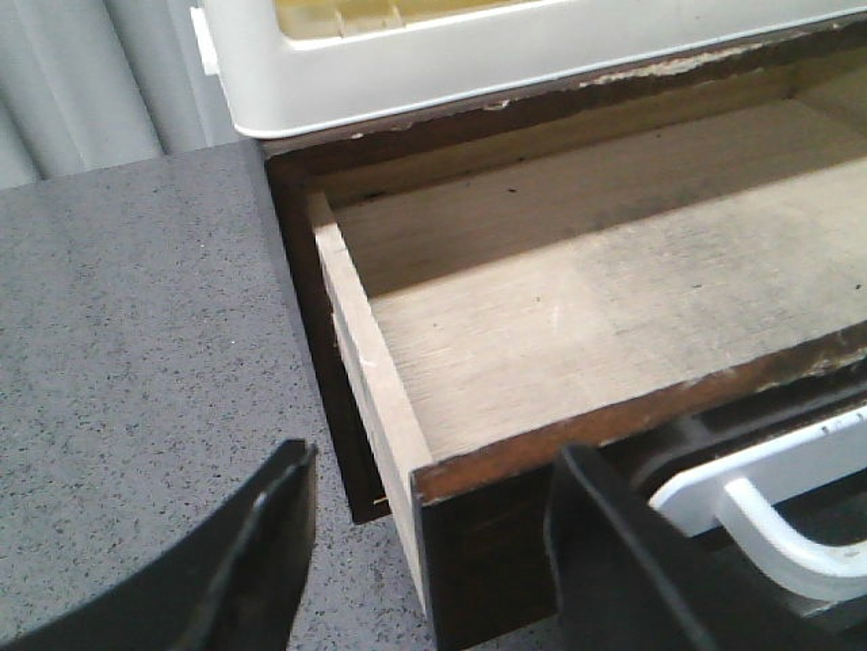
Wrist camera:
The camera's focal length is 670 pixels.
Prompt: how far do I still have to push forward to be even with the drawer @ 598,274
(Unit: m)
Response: 0.188 m

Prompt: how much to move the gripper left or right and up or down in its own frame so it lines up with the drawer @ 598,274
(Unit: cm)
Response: 7.7 cm to the right / 2.4 cm down

